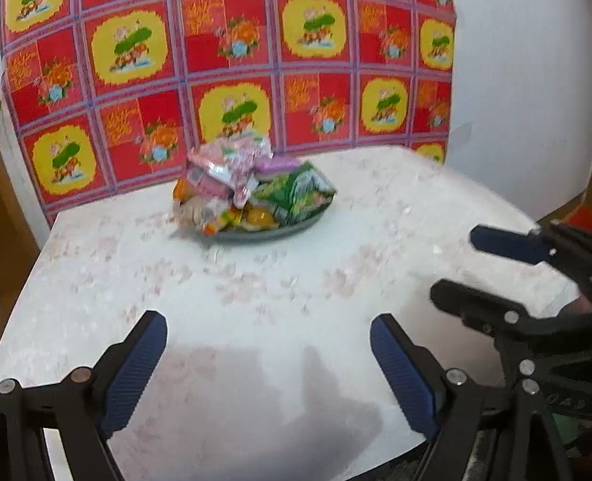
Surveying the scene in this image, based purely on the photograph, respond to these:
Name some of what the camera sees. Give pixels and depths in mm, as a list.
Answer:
- dark plate (279, 232): 272 mm
- tabletop (260, 339): 188 mm
- red cloth (232, 45): 359 mm

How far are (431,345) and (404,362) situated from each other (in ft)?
0.383

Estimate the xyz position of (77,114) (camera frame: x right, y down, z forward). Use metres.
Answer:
(-0.327, -0.193, 0.316)

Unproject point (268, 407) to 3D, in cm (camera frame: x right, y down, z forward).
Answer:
(-1.4, 9.6, 14.8)

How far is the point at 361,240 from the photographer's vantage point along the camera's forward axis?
0.919ft

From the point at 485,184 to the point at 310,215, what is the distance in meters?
0.796

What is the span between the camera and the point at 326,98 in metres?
0.464

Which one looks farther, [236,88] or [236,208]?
[236,88]

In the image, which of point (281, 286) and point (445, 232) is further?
point (445, 232)

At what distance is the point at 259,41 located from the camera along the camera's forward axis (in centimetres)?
37.0

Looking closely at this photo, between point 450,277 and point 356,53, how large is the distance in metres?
0.414

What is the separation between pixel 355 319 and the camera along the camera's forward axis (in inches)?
7.93

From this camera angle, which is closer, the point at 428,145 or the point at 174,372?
the point at 174,372

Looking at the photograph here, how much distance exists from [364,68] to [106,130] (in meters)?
0.454

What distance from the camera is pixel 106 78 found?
31.0cm

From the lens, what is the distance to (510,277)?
0.731 ft

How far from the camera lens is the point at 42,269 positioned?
24.1cm

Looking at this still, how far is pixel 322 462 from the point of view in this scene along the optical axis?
0.391ft
